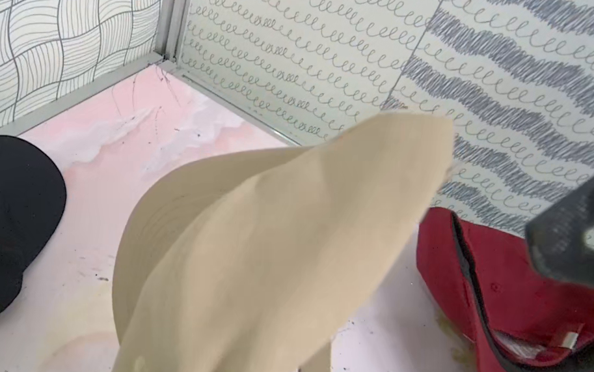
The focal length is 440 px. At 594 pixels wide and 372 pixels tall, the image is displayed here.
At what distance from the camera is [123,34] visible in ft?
1.922

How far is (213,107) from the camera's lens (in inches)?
23.67

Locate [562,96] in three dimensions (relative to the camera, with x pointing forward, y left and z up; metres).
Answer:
(0.553, -0.270, 0.091)

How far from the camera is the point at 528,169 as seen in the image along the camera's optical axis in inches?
23.75

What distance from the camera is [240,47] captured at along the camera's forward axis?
0.668 metres

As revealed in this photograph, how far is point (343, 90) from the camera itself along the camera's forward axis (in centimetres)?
64.1

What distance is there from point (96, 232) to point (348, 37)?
1.309 feet

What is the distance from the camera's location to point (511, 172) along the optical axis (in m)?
0.612

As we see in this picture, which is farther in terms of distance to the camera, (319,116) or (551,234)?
(319,116)

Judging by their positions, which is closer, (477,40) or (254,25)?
(477,40)

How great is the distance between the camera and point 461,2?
53.9 cm

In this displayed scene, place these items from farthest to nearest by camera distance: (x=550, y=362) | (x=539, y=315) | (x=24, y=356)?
(x=539, y=315) → (x=550, y=362) → (x=24, y=356)

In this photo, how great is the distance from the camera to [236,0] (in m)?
0.634

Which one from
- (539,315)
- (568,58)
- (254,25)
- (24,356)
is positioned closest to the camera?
(24,356)

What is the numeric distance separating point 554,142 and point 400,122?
21.42 inches

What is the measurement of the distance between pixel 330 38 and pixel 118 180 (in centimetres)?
33.8

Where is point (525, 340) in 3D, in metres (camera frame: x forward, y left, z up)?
(0.484, -0.202, -0.133)

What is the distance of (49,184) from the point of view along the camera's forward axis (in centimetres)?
39.0

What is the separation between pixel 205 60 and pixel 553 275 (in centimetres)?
63.2

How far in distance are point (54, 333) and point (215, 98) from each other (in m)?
0.403

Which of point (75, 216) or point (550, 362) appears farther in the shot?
point (550, 362)

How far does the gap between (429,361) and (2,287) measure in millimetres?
372

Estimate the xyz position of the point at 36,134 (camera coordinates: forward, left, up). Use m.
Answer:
(0.439, 0.292, 0.054)
